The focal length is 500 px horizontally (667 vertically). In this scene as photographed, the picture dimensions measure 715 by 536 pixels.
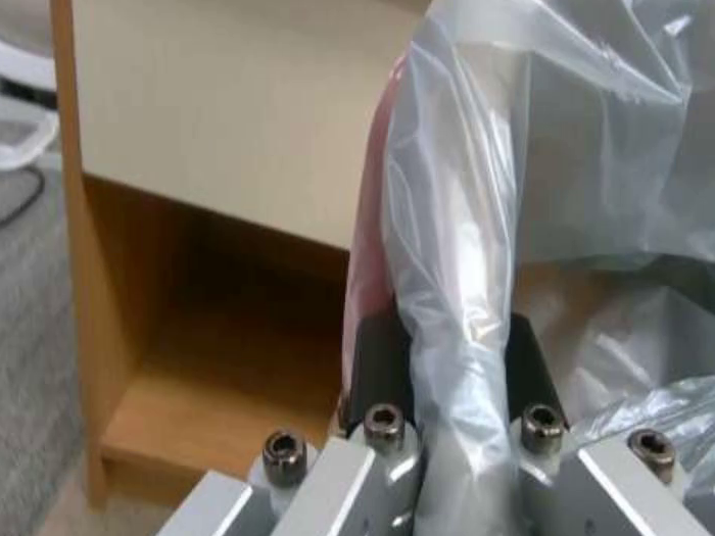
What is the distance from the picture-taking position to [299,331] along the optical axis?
632 mm

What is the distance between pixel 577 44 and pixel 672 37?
30 millimetres

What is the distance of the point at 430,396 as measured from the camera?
102mm

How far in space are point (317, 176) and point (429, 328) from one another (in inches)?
9.51

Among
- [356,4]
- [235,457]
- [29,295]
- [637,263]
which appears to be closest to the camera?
[637,263]

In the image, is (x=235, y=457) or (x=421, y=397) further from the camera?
(x=235, y=457)

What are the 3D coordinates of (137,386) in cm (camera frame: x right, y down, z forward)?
(-22.1, 9.0, 51.4)

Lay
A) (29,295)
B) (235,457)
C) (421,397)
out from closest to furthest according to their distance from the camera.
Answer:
(421,397) → (235,457) → (29,295)

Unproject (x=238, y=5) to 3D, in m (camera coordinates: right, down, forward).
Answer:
(-0.068, -0.113, 0.296)

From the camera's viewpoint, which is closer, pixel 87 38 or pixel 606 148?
pixel 606 148

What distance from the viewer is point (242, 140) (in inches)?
13.06

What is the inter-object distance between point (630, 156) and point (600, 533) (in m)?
0.096

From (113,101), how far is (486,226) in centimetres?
29.0

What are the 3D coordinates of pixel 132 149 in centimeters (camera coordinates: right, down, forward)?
(-14.7, -5.8, 33.9)

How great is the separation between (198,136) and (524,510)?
29.1 centimetres

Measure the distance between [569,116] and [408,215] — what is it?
0.176 feet

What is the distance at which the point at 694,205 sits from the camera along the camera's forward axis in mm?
152

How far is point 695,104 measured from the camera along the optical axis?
139 mm

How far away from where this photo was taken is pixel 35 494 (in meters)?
0.490

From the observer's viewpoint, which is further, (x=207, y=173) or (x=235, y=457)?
(x=235, y=457)

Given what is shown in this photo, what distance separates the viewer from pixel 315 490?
3.19 inches

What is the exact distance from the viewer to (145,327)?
1.739ft

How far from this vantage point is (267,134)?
328 millimetres
